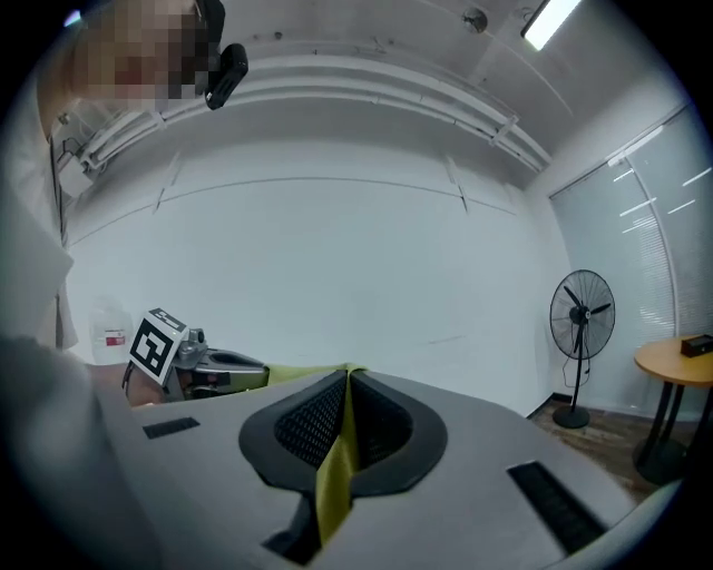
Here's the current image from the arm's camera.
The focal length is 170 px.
[request] What's the camera's distance to the surface at [266, 279]? Round it. Tell me briefly.
[reply] That's 80 centimeters.
[request] dist the surface at [418, 327] to the surface at [347, 334]? Round it. Tell me briefly.
[reply] The distance is about 39 centimeters.
[request] I'm checking: the surface at [418, 327] further than 160 centimeters from the camera? (yes/no)
[reply] no
[request] Is the surface at [276, 352] further away from the camera than the surface at [457, 266]? (yes/no)
[reply] no
[request] the depth at the surface at [347, 334]? Round it. Tell me briefly.
[reply] Looks like 82 centimeters.
[request] I'm checking: the surface at [489, 272] further than 80 centimeters from the camera? (yes/no)
[reply] yes
[request] depth from camera for the surface at [374, 328]
Round it. Tell me briefly.
[reply] I'd estimate 84 centimeters.
[request] Judging from the image, how far is the surface at [489, 272] from the surface at [457, 266]? Round it. Tell me briefly.
[reply] Approximately 32 centimeters.
